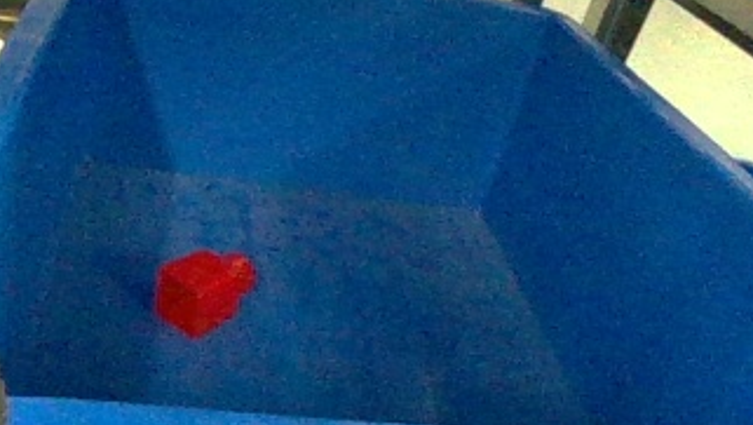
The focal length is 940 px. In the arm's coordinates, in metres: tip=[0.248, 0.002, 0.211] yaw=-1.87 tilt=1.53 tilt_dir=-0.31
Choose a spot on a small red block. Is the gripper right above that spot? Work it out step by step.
Small red block: pixel (207, 289)
Spot straight below the gripper: below the image
Offset right in the image ≈ -0.021 m
Offset up in the image ≈ 0.330 m
Image right, in the arm's axes = (cos(yaw), sin(yaw)) = (cos(-1.87), sin(-1.87)) = (-0.295, -0.956)
Image up, in the arm's axes = (-sin(yaw), cos(yaw)) = (0.956, -0.295)
Move = offset right * image right + offset up * image up = -0.021 * (-0.295, -0.956) + 0.330 * (0.956, -0.295) = (0.322, -0.077) m
New position = tip + move = (0.248, 0.002) + (0.322, -0.077) = (0.570, -0.075) m
Length of the move = sqrt(0.322^2 + (-0.077)^2) = 0.331 m
Lined up (within 0.02 m)? 0.331 >= 0.02, so no
